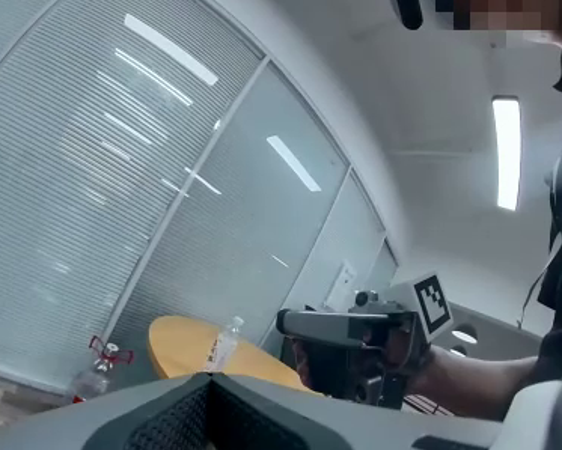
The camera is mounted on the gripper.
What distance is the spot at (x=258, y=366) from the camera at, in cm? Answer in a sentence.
The spot at (x=258, y=366) is at a depth of 94.8 cm.
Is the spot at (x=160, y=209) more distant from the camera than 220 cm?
Nope.
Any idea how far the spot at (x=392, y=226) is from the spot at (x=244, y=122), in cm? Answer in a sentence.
Between the spot at (x=392, y=226) and the spot at (x=244, y=122), the distance is 210.7 cm.
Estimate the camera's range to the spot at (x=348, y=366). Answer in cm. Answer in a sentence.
In camera coordinates, the spot at (x=348, y=366) has a depth of 20.1 cm.
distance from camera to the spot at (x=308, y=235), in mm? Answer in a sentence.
The spot at (x=308, y=235) is at a depth of 1745 mm.
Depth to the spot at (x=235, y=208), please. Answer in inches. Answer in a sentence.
The spot at (x=235, y=208) has a depth from the camera of 51.3 in.
